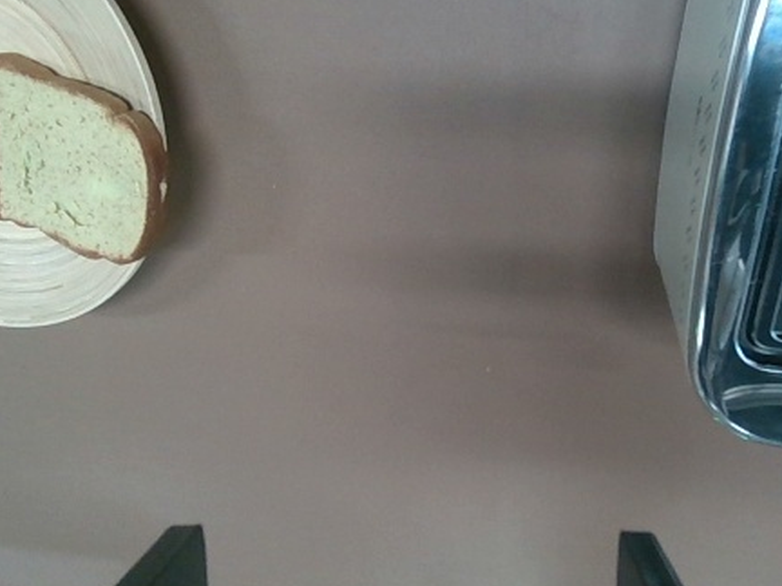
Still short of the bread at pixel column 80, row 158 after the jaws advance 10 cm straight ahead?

Yes

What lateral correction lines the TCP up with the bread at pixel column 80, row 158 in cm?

23.6 cm left

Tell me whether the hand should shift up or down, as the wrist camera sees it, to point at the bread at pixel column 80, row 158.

Up

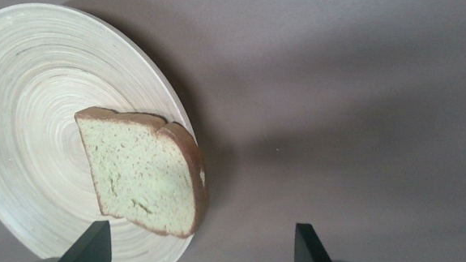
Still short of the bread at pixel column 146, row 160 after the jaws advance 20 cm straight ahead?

No

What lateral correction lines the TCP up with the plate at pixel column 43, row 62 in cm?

17.0 cm left

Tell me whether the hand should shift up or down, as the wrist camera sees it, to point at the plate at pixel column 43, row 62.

Up

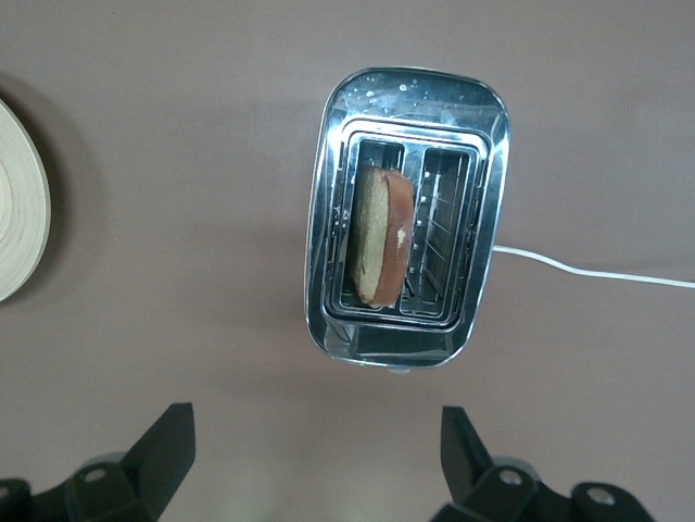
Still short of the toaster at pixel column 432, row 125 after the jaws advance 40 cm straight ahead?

No

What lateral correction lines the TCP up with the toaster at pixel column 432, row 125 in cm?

7.6 cm right

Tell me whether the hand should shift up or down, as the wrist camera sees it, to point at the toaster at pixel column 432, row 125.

Up

